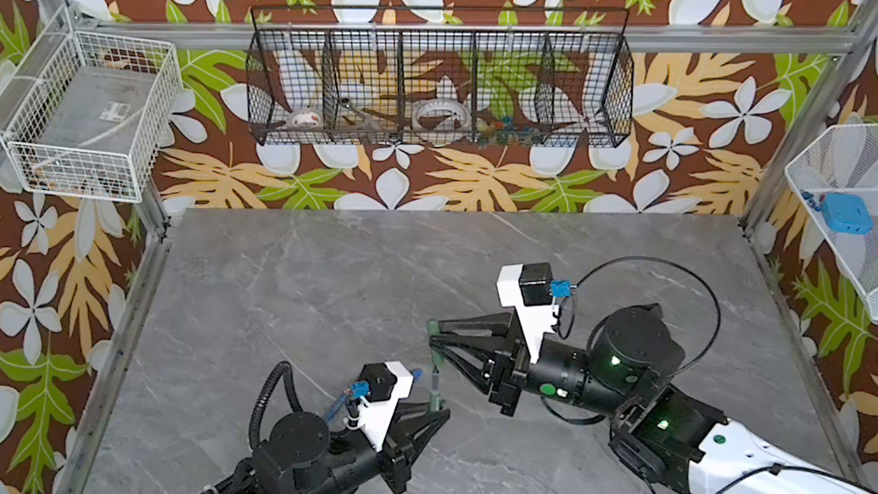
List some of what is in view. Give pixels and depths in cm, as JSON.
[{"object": "blue object in basket", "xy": [844, 210], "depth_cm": 87.3}, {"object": "black wire basket", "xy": [332, 77], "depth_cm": 99.1}]
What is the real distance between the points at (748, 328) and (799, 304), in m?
0.133
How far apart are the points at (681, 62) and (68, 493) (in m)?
1.166
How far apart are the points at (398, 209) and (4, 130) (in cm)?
67.9
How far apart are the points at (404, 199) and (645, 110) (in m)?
0.473
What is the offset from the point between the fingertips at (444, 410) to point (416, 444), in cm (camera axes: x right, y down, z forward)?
-3.2, 3.5, -1.9
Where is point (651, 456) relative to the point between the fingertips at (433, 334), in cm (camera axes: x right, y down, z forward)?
19.4, 10.3, -8.6
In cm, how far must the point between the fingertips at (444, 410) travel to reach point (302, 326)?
42.5
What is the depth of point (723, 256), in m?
1.178
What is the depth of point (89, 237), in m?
1.035
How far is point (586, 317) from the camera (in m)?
0.570
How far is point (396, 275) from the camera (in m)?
1.146
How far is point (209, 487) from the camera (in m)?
0.637
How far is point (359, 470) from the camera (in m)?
0.657
